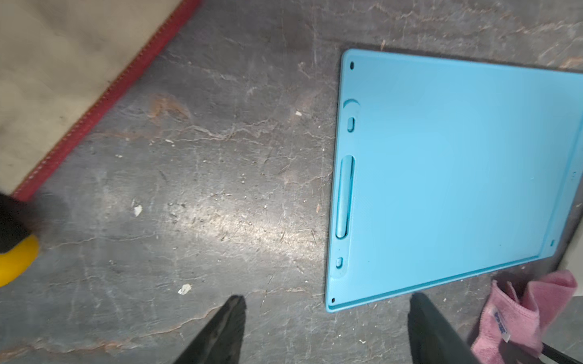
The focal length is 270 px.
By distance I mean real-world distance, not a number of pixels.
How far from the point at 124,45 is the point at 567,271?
0.458 metres

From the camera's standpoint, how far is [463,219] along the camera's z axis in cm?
23.1

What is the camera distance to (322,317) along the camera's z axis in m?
0.231

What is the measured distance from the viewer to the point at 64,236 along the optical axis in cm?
16.6

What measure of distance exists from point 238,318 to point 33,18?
0.142 metres

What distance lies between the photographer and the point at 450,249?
24.0 centimetres

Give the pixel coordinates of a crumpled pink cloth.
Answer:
(521, 318)

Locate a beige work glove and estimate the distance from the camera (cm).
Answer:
[42, 31], 12.4 cm

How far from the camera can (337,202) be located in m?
0.196

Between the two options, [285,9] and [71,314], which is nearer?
[285,9]

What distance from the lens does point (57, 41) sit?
0.414 ft

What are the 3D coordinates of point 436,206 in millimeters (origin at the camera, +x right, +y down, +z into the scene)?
(125, 20, 219)

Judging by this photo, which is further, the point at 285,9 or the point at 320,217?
the point at 320,217

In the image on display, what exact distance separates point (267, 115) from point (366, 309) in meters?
0.181

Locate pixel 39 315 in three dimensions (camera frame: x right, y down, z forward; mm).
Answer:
(-142, 71, 178)

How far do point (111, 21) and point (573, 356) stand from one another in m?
0.661

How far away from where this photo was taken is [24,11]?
0.120 m

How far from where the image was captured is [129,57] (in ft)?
0.437

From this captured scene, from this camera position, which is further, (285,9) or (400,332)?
(400,332)
